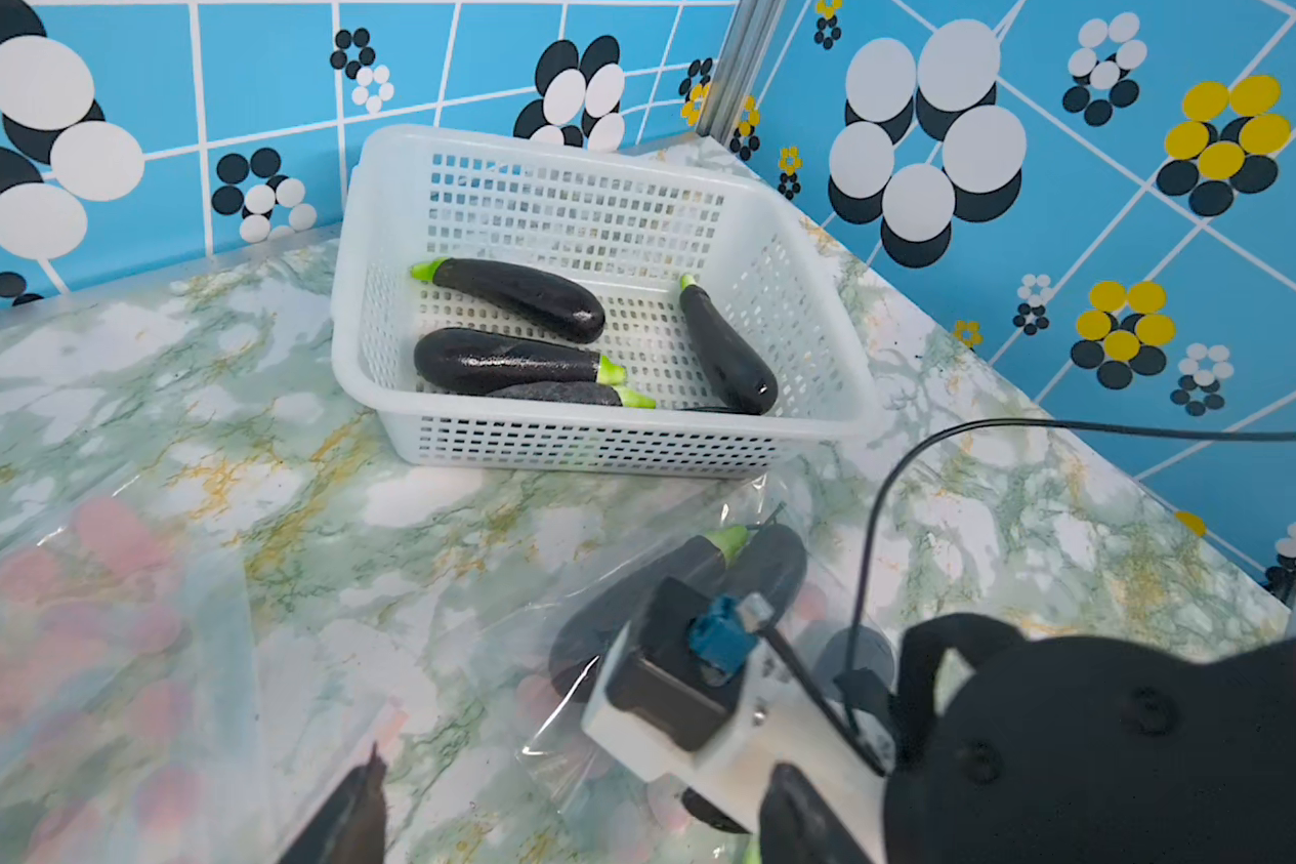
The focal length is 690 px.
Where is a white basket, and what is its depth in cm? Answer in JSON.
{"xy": [623, 223], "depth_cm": 59.7}
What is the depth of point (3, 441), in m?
0.419
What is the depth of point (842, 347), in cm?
48.7
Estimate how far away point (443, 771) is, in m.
0.362
